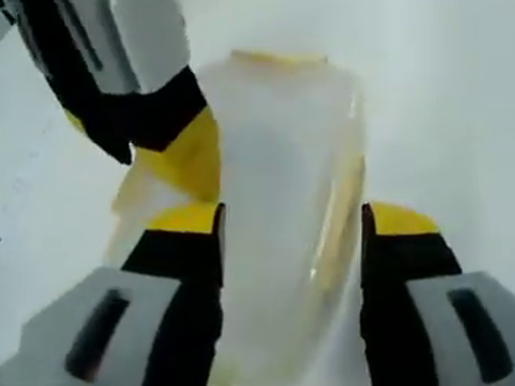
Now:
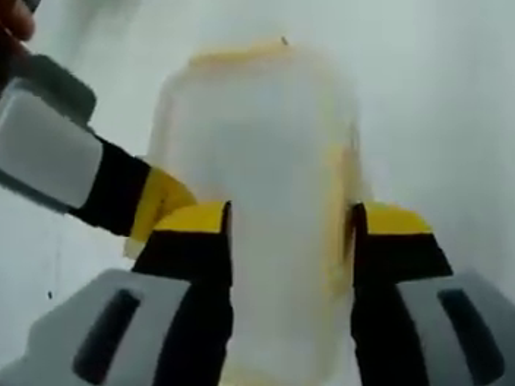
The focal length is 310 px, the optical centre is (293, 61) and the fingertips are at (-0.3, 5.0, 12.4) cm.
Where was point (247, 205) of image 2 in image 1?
[243, 208]
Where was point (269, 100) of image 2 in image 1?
[296, 108]
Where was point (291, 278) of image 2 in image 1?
[276, 284]
